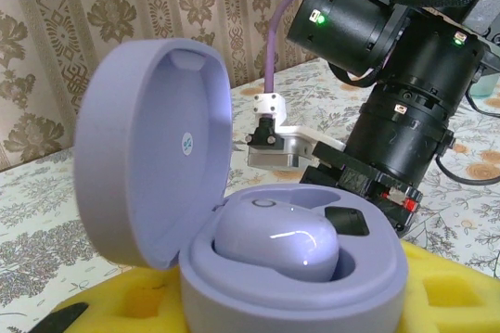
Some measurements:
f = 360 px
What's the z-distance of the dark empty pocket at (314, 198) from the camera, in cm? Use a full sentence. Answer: From the lens, the dark empty pocket at (314, 198) is about 9.1 cm away.
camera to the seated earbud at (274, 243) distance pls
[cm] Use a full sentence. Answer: From the lens, the seated earbud at (274, 243) is about 5.5 cm away.
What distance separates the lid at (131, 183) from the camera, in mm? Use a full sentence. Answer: The distance from the camera to the lid at (131, 183) is 47 mm.
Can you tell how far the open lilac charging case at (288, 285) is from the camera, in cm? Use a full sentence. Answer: The range from the camera to the open lilac charging case at (288, 285) is 4.9 cm.
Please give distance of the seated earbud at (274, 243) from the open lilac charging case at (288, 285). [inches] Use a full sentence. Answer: distance from the seated earbud at (274, 243) to the open lilac charging case at (288, 285) is roughly 0.3 in
